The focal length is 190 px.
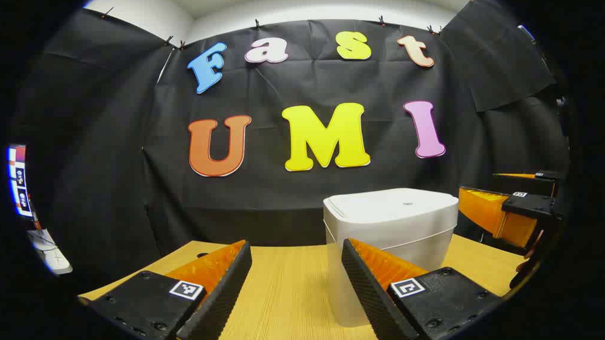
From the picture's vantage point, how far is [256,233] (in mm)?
684

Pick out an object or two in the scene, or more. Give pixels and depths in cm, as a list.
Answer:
- table (289,296): 36.1 cm

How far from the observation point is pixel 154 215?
0.65m

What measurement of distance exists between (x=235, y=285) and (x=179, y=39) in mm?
1412

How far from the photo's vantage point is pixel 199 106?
734 mm

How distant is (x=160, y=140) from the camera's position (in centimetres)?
67.7

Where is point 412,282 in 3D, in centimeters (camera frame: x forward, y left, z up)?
(6.8, -5.6, -6.6)

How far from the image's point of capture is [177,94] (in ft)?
2.36

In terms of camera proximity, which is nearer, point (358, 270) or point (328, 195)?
point (358, 270)

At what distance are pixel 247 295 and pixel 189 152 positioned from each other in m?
0.66

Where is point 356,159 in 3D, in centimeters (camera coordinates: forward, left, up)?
(71.6, -21.0, 4.6)

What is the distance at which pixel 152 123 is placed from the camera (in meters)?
0.67

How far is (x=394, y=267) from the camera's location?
98mm

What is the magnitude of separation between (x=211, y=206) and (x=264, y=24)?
3.695ft

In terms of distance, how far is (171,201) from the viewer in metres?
0.69

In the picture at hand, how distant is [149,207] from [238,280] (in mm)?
853

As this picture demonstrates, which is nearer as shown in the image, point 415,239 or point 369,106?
point 415,239

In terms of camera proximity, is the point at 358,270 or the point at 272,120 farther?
the point at 272,120
